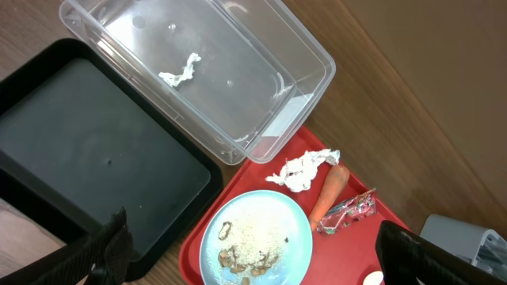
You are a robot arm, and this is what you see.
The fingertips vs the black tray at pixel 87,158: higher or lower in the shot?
lower
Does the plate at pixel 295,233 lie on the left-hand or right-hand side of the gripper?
right
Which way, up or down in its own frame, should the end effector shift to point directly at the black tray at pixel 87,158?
down
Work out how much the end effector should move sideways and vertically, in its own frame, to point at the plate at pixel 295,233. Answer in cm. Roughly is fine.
right: 7 centimeters, down: 25 centimeters
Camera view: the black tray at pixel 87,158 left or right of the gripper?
left
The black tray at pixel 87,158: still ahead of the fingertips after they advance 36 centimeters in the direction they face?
no
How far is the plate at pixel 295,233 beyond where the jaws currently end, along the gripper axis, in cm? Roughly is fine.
25 centimeters
